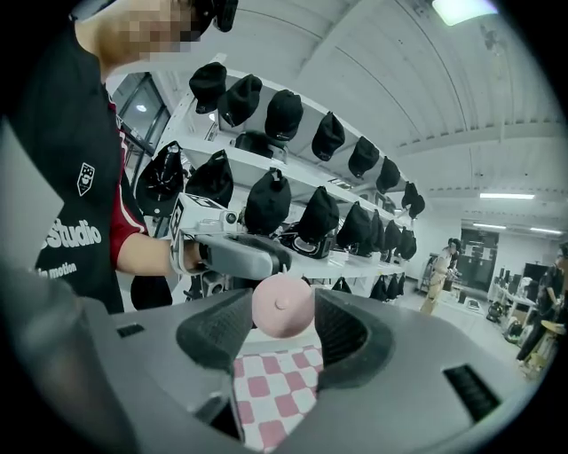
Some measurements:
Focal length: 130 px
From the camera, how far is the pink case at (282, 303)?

10.7 centimeters.

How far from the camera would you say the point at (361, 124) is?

152.2 centimeters.

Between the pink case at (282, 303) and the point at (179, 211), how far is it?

16.9 centimeters.

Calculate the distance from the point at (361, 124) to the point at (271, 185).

209.1 centimeters.

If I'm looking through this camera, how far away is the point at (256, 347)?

46.0 centimeters.

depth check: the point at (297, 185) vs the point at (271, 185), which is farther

The point at (297, 185).

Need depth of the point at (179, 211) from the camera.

15.2 centimeters.

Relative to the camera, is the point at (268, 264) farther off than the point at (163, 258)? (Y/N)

N.

